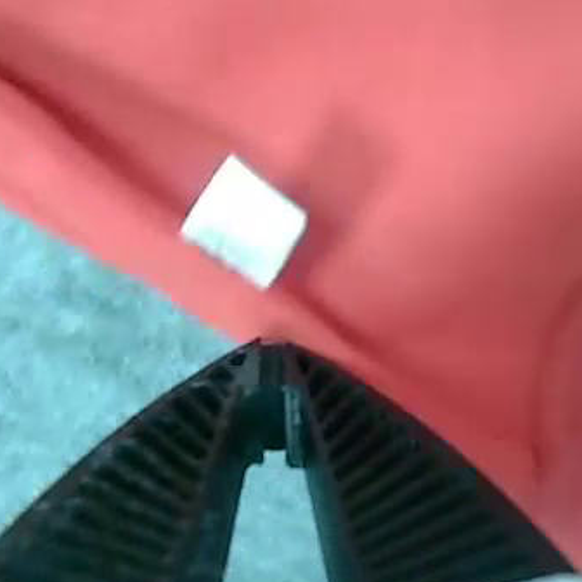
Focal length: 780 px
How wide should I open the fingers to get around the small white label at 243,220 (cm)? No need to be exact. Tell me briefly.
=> The small white label at 243,220 is roughly 2cm across.
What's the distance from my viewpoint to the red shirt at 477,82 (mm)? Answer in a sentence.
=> The camera is separated from the red shirt at 477,82 by 122mm.
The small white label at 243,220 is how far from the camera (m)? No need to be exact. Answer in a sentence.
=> Measured from the camera, the small white label at 243,220 is 0.14m away.
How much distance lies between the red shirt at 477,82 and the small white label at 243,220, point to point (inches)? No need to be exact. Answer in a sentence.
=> The red shirt at 477,82 and the small white label at 243,220 sit about 2in from each other.
